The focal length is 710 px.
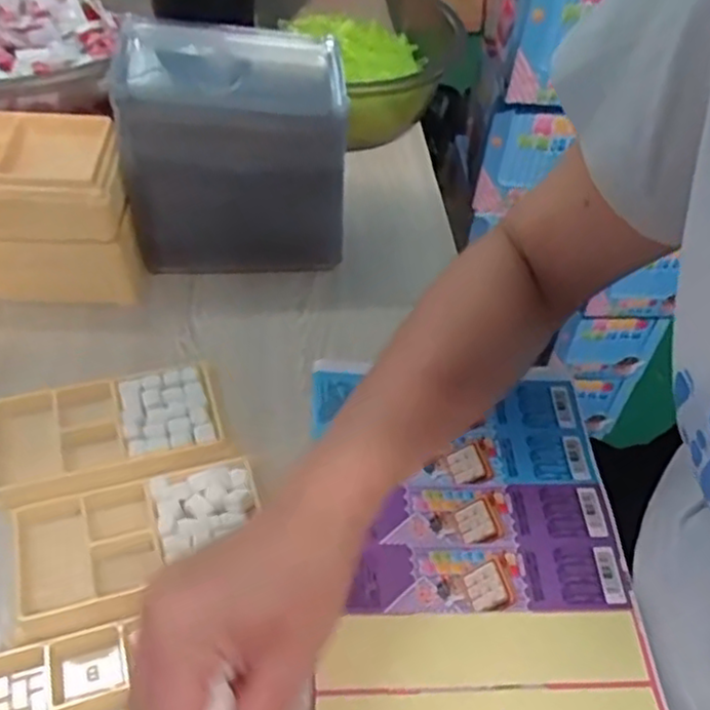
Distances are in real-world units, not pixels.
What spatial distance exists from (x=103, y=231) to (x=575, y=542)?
0.344 meters

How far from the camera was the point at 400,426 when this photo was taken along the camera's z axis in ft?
1.103

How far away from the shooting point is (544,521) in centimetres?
40.2

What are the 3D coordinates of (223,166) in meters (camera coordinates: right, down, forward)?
(-0.084, -0.119, 0.480)

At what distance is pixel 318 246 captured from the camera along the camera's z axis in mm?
533

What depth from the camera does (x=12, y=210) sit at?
1.503 ft

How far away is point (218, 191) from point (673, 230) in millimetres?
291

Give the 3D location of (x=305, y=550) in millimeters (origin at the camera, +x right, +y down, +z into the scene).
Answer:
(-20, 80, 283)

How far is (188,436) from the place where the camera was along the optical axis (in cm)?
42.9

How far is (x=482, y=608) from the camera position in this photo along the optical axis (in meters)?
0.363

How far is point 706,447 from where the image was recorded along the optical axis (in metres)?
0.279

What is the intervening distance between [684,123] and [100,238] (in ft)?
1.127

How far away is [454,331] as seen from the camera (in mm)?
364

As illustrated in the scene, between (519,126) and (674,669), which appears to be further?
(519,126)

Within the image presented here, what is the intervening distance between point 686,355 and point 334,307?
287mm

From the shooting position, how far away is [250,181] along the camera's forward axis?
491 mm

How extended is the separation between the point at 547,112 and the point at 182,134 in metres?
0.428

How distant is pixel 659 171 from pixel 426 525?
215 millimetres

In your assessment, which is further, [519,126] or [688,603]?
[519,126]

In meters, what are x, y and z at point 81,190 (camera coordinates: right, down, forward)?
(-0.163, -0.096, 0.448)
